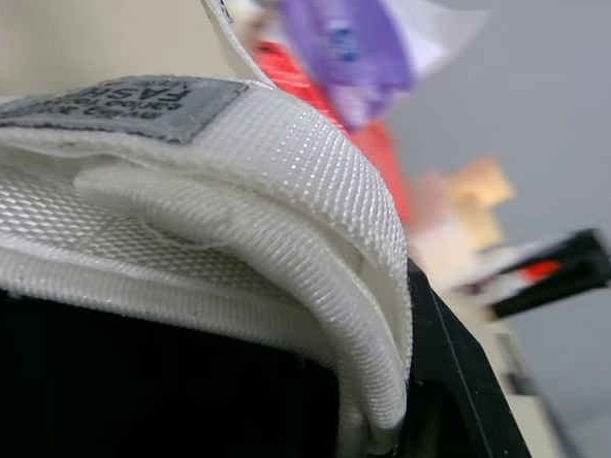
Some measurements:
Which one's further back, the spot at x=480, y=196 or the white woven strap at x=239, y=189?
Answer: The spot at x=480, y=196
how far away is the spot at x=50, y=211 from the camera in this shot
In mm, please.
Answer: Roughly 58 millimeters
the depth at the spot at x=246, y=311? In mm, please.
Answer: Roughly 60 millimeters
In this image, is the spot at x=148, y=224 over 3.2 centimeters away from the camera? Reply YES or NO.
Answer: YES
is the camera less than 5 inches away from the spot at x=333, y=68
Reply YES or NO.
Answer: NO
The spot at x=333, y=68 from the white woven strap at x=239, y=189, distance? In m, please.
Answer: Roughly 0.287 meters
